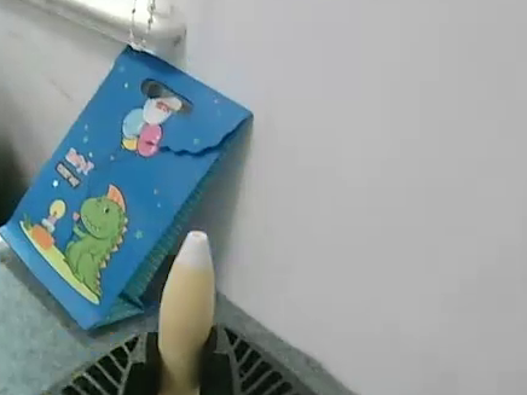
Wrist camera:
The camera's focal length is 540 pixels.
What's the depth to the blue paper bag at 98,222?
roughly 56.0cm
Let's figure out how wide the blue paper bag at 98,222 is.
roughly 26.3cm
